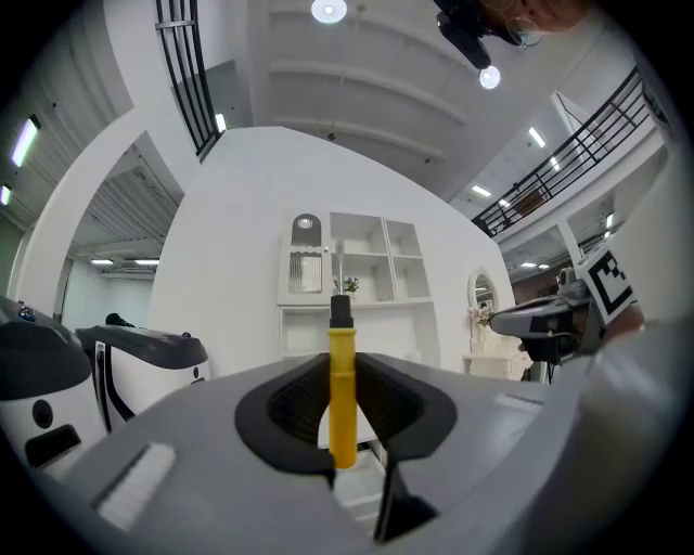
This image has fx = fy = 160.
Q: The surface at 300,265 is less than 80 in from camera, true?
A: yes
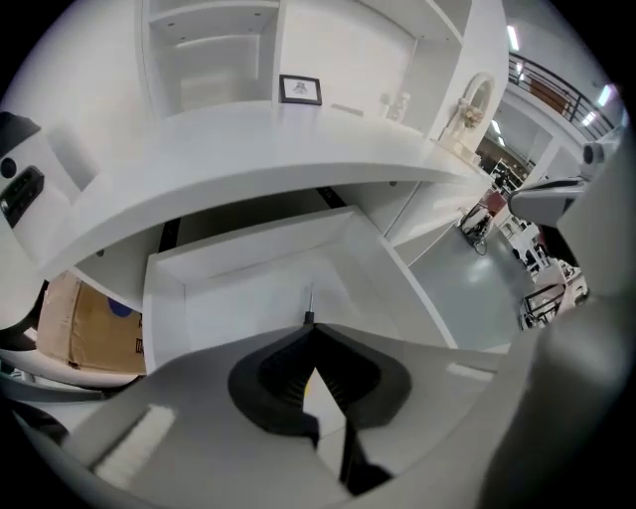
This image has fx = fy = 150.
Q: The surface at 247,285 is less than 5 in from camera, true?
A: no
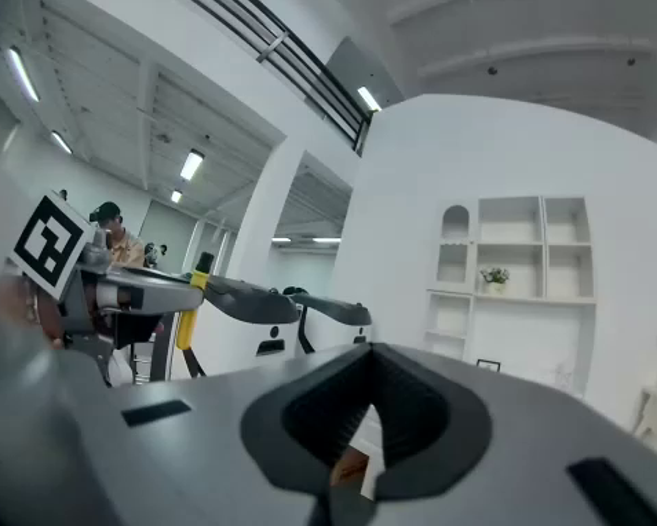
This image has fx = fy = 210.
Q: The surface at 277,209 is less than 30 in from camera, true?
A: no
